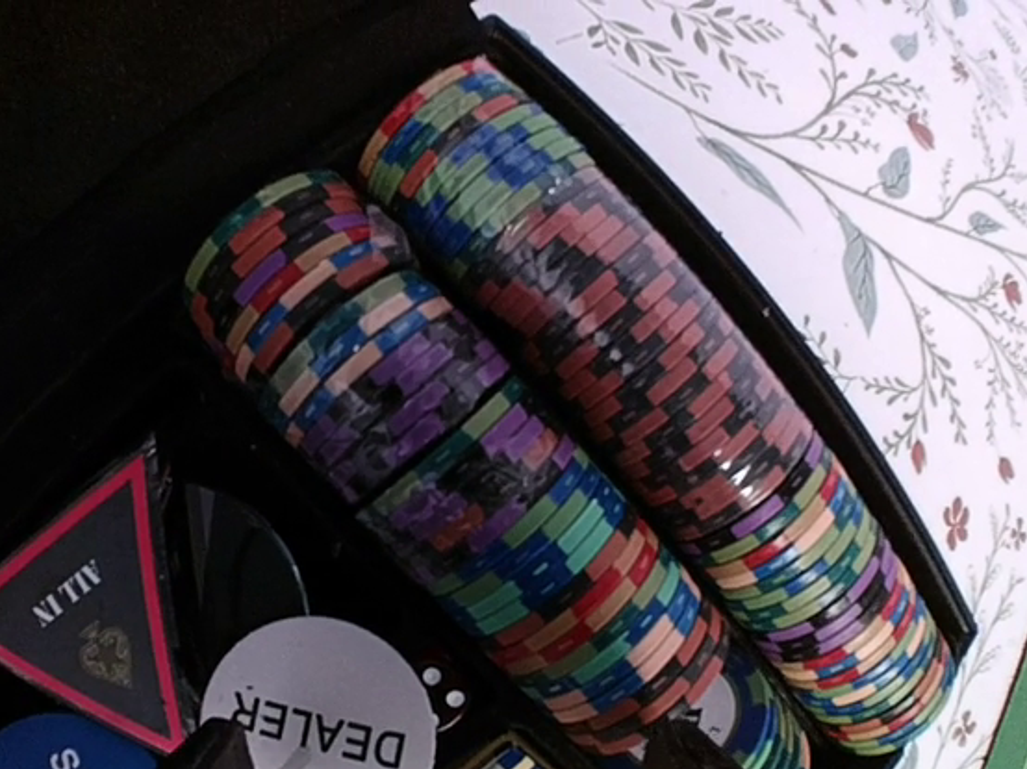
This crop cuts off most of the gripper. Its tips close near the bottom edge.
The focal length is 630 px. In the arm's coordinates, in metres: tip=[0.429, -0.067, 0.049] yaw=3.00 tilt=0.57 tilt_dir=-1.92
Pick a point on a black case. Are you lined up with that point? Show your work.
Black case: at (71, 352)
Spot straight below the gripper: (442, 737)
Error right in the picture: about -0.066 m
Error up in the picture: about 0.066 m
Picture right, in the arm's axes = (cos(yaw), sin(yaw)) = (cos(3.00), sin(3.00)) = (-0.990, 0.141)
Picture up, in the arm's axes = (-sin(yaw), cos(yaw)) = (-0.141, -0.990)
Move = error right * picture right + error up * picture up = -0.066 * (-0.990, 0.141) + 0.066 * (-0.141, -0.990) = (0.056, -0.075) m
New position = tip + move = (0.429, -0.067) + (0.056, -0.075) = (0.485, -0.142) m
Length of the move = sqrt(0.056^2 + (-0.075)^2) = 0.094 m
Lined up (within 0.02 m)? 0.094 >= 0.02, so no
